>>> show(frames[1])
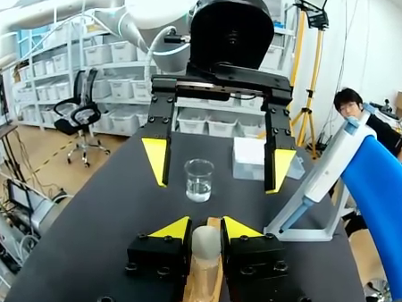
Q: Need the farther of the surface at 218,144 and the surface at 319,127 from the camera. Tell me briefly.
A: The surface at 319,127, by depth.
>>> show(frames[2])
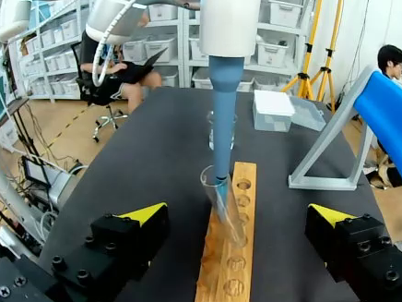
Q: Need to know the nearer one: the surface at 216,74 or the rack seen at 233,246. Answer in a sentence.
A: That's the surface at 216,74.
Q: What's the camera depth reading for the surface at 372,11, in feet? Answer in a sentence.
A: I'd say 3.8 feet.
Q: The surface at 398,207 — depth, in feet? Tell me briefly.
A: 3.0 feet.
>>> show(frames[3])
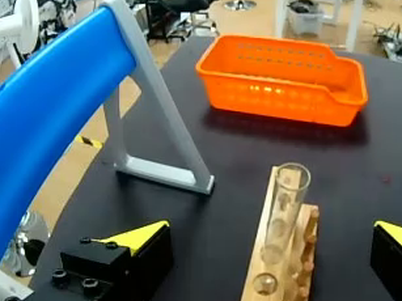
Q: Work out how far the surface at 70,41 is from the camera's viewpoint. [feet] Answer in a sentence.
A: It's roughly 0.6 feet from the lens.
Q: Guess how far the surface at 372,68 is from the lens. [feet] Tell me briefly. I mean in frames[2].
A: 0.6 feet from the camera.
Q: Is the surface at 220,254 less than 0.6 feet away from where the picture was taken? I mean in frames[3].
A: No
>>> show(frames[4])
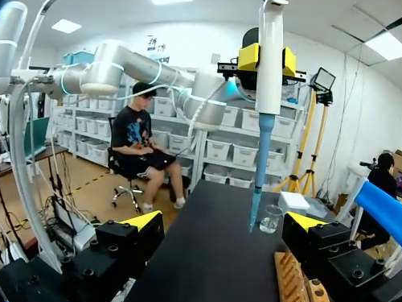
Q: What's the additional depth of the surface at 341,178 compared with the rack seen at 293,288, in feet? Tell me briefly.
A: by 6.1 feet
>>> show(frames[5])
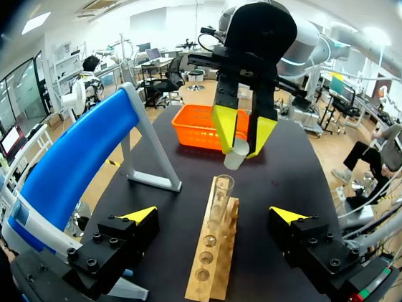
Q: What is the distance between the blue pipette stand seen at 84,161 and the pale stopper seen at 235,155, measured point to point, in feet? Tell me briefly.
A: Looks like 0.6 feet.
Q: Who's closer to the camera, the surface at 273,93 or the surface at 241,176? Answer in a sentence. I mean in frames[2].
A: The closer one is the surface at 241,176.
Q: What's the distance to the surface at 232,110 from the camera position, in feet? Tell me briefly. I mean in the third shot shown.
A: About 1.7 feet.
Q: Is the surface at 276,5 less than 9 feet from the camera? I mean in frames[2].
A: Yes
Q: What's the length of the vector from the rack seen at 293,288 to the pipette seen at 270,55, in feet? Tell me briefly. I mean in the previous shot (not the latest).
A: Best guess: 1.4 feet.
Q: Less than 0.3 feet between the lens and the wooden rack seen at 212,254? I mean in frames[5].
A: No
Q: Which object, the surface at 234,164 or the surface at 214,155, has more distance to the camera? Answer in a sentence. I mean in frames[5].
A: The surface at 214,155 is farther.
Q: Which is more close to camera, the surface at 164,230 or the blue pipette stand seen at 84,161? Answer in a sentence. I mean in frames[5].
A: That would be the blue pipette stand seen at 84,161.
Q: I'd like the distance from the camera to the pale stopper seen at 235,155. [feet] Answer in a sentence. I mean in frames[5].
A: The camera is 0.4 feet from the pale stopper seen at 235,155.
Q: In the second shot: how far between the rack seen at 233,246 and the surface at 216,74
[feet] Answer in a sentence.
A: My estimate is 0.6 feet.
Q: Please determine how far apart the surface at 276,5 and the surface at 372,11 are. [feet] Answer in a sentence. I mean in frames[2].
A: I'd say 4.8 feet.
